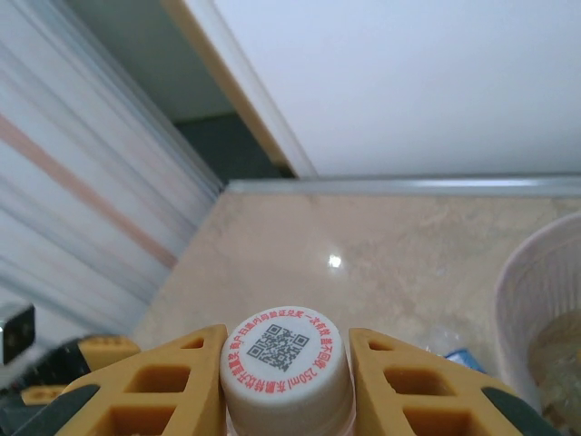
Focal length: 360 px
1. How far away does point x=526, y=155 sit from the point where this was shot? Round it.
Around 62 centimetres.
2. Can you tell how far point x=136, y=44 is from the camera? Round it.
Around 295 centimetres.
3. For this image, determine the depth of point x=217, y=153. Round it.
Around 280 centimetres.
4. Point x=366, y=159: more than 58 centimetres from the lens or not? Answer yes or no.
Yes.
